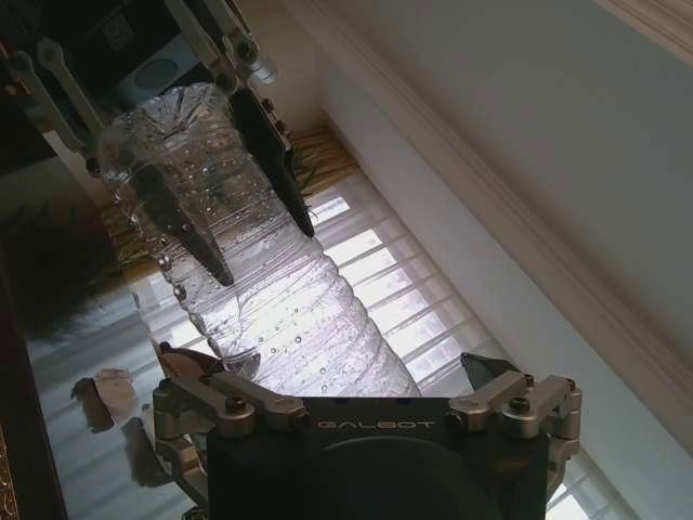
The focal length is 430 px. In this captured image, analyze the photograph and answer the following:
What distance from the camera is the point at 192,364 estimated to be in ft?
6.061
